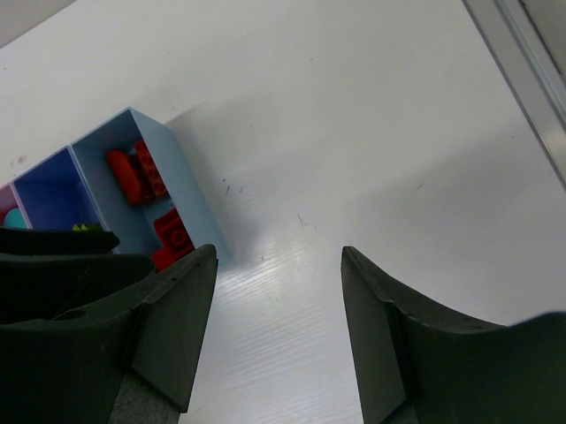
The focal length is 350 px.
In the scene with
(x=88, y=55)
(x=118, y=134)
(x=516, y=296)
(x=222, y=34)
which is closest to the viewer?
(x=516, y=296)

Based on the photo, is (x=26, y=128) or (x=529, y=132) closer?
(x=529, y=132)

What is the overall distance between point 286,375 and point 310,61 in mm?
328

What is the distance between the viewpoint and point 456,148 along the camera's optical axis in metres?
0.333

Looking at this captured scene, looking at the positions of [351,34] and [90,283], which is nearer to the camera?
[90,283]

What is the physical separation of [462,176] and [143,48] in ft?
1.231

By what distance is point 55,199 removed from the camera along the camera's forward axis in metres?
0.376

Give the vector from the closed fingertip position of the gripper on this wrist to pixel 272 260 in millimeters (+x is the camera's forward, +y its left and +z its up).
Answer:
(213, 13, -34)

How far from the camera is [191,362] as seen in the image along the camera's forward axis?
115 millimetres

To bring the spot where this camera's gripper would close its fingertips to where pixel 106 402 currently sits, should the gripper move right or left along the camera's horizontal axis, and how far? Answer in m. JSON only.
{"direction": "left", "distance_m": 0.030}

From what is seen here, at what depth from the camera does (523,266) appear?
319mm

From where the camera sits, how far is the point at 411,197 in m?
0.339

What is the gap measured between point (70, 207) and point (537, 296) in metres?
0.490

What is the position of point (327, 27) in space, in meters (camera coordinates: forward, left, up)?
(0.361, -0.038, 0.190)

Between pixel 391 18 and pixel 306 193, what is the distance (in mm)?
197

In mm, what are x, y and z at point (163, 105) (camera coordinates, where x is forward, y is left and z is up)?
(392, 145, 118)

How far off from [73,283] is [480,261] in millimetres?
331

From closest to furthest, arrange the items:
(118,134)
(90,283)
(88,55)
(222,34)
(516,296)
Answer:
1. (90,283)
2. (516,296)
3. (118,134)
4. (222,34)
5. (88,55)

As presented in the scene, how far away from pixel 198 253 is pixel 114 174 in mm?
280

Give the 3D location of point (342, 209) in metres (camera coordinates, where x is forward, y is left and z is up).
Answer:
(0.351, -0.052, 0.000)

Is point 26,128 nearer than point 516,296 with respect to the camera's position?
No

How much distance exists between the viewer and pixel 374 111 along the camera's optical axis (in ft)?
1.145

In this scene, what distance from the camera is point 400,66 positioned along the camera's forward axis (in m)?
0.346

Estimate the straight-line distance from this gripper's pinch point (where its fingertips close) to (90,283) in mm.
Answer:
130

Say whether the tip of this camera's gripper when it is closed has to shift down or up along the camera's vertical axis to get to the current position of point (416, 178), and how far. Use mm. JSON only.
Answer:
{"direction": "up", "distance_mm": 49}

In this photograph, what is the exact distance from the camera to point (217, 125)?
37.9cm

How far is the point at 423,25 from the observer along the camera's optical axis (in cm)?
34.3
